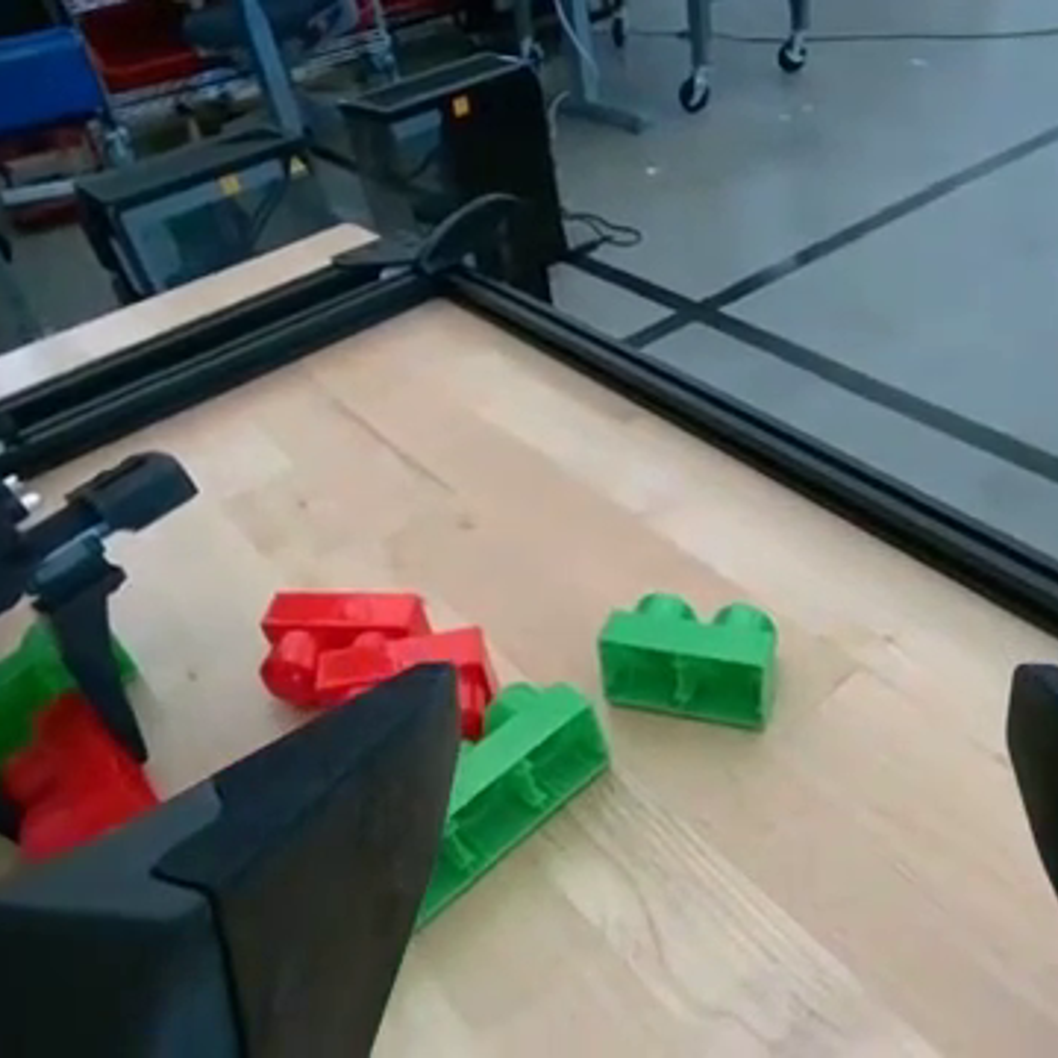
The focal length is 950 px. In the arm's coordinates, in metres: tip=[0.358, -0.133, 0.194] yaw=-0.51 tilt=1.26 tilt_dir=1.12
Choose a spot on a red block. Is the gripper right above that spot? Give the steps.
Red block: at (80, 789)
Spot straight below the gripper: below the image
Gap right in the image ~ -0.236 m
Gap up in the image ~ 0.127 m
Image right, in the arm's axes = (cos(yaw), sin(yaw)) = (cos(-0.51), sin(-0.51)) = (0.873, -0.488)
Image up, in the arm's axes = (-sin(yaw), cos(yaw)) = (0.488, 0.873)
Move = gap right * image right + gap up * image up = -0.236 * (0.873, -0.488) + 0.127 * (0.488, 0.873) = (-0.144, 0.226) m
Goal = tip + move = (0.358, -0.133) + (-0.144, 0.226) = (0.214, 0.093) m
Distance to move = sqrt((-0.144)**2 + 0.226**2) = 0.268 m
Lined up (within 0.02 m)? 0.268 >= 0.02, so no
